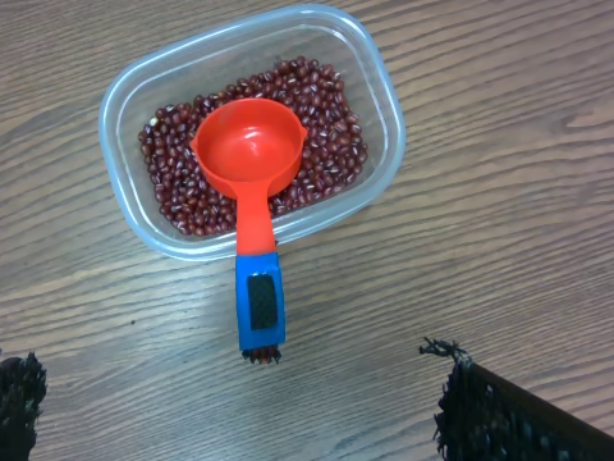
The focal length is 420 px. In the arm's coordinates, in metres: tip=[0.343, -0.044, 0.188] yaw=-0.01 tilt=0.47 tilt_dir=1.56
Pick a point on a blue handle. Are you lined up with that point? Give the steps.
Blue handle: pixel (260, 295)
Going straight down, the gripper lands at: (248, 310)
Offset right in the picture ~ 0.005 m
Offset up in the picture ~ 0.008 m
Picture right, in the arm's axes = (cos(yaw), sin(yaw)) = (cos(-0.01), sin(-0.01)) = (1.000, -0.010)
Picture up, in the arm's axes = (-sin(yaw), cos(yaw)) = (0.010, 1.000)
Move = offset right * picture right + offset up * picture up = 0.005 * (1.000, -0.010) + 0.008 * (0.010, 1.000) = (0.005, 0.008) m
Target = tip + move = (0.343, -0.044) + (0.005, 0.008) = (0.348, -0.036) m
Length of the move = sqrt(0.005**2 + 0.008**2) = 0.009 m
Lined up (within 0.02 m)? 0.009 < 0.02, so yes
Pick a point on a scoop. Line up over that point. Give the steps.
Scoop: pixel (246, 142)
Going straight down, the gripper lands at: (248, 310)
Offset right in the picture ~ -0.003 m
Offset up in the picture ~ 0.097 m
Picture right, in the arm's axes = (cos(yaw), sin(yaw)) = (cos(-0.01), sin(-0.01)) = (1.000, -0.010)
Picture up, in the arm's axes = (-sin(yaw), cos(yaw)) = (0.010, 1.000)
Move = offset right * picture right + offset up * picture up = -0.003 * (1.000, -0.010) + 0.097 * (0.010, 1.000) = (-0.002, 0.097) m
Target = tip + move = (0.343, -0.044) + (-0.002, 0.097) = (0.341, 0.053) m
Length of the move = sqrt((-0.002)**2 + 0.097**2) = 0.097 m
Lined up to begin with (within 0.02 m)? 0.097 >= 0.02, so no
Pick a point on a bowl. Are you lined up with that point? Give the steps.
Bowl: pixel (315, 31)
Going straight down, the gripper lands at: (248, 310)
Offset right in the picture ~ 0.036 m
Offset up in the picture ~ 0.152 m
Picture right, in the arm's axes = (cos(yaw), sin(yaw)) = (cos(-0.01), sin(-0.01)) = (1.000, -0.010)
Picture up, in the arm's axes = (-sin(yaw), cos(yaw)) = (0.010, 1.000)
Move = offset right * picture right + offset up * picture up = 0.036 * (1.000, -0.010) + 0.152 * (0.010, 1.000) = (0.038, 0.152) m
Target = tip + move = (0.343, -0.044) + (0.038, 0.152) = (0.381, 0.108) m
Length of the move = sqrt(0.038**2 + 0.152**2) = 0.157 m
Lined up (within 0.02 m)? 0.157 >= 0.02, so no
